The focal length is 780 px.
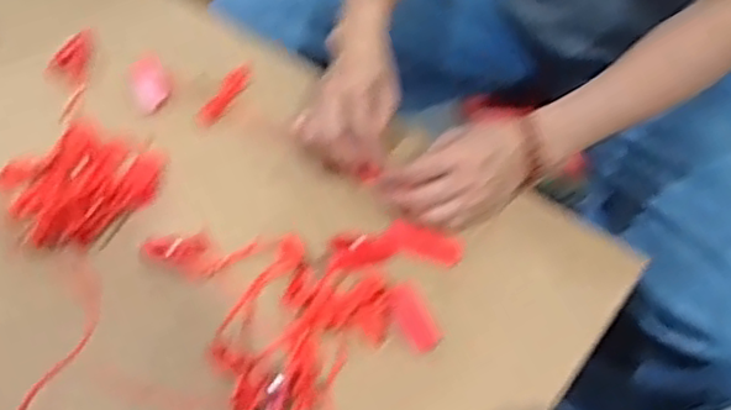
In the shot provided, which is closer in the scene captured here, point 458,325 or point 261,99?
point 458,325

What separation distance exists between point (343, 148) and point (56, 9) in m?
0.344

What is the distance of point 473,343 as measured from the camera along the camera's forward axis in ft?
1.877

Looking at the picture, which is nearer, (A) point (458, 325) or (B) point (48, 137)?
(A) point (458, 325)

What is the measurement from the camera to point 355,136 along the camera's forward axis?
2.058ft

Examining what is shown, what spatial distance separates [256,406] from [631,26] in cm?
48.3

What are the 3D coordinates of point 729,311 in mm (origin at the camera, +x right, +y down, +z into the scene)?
(293, 86, 632)

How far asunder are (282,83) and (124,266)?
22.7cm

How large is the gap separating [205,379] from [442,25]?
47.2 cm

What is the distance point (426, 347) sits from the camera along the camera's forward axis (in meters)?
0.568

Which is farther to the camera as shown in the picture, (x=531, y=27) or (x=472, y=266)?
(x=531, y=27)

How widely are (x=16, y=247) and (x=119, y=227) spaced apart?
8.1cm

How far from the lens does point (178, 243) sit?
592 mm

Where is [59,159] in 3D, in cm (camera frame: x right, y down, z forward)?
(-25.4, -3.8, 65.2)

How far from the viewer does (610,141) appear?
0.750 meters

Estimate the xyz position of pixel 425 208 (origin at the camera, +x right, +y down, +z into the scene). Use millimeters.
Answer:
(47, 2, 615)

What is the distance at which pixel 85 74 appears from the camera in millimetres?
719

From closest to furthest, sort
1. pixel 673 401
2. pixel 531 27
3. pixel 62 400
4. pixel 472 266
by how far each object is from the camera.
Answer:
pixel 62 400, pixel 472 266, pixel 673 401, pixel 531 27

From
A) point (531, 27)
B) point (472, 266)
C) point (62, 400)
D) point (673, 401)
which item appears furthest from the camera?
point (531, 27)

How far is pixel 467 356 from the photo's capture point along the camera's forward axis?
0.567 metres

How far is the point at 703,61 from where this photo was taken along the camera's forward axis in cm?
64.7

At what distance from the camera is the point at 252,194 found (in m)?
0.656

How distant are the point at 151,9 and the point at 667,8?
48.3 centimetres
